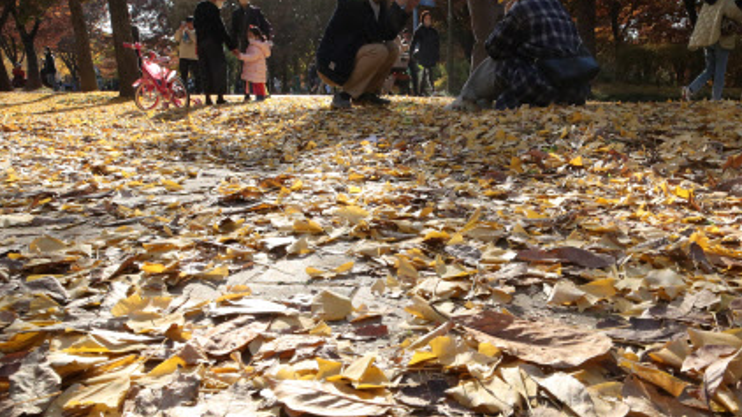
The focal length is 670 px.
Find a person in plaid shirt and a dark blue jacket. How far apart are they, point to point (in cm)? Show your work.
Person in plaid shirt: pixel (524, 44), depth ≈ 389.8 cm
Dark blue jacket: pixel (356, 30), depth ≈ 473.8 cm
Gap in the image plane ≈ 119.8 cm
Depth gap = 473.8 - 389.8 = 84.0 cm
Total distance = sqrt(gap in the image plane^2 + depth gap^2) = sqrt(119.8^2 + 84.0^2) = 146.3 cm
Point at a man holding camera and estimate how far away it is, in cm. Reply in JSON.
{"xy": [366, 34], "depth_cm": 477.7}
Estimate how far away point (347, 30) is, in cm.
473.2
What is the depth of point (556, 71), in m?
3.92
